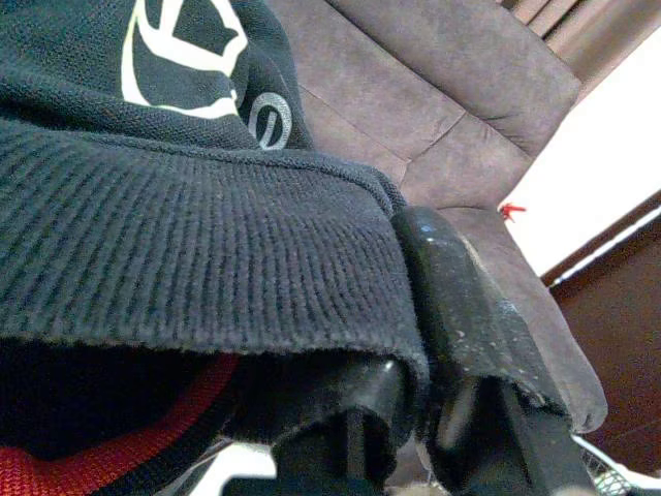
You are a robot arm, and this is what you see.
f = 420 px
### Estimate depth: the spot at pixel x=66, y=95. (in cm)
7.1

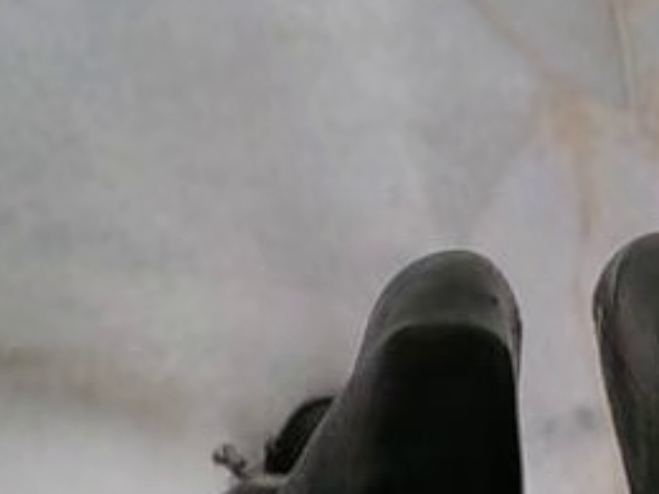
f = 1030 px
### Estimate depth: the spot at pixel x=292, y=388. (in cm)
63.4

